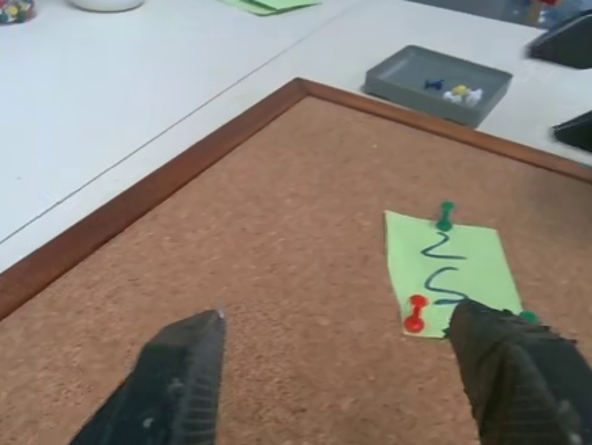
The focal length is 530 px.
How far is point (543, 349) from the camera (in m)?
0.077
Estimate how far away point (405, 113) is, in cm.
33.5
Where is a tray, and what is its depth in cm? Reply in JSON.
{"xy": [404, 78], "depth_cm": 40.8}
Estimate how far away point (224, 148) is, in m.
0.282
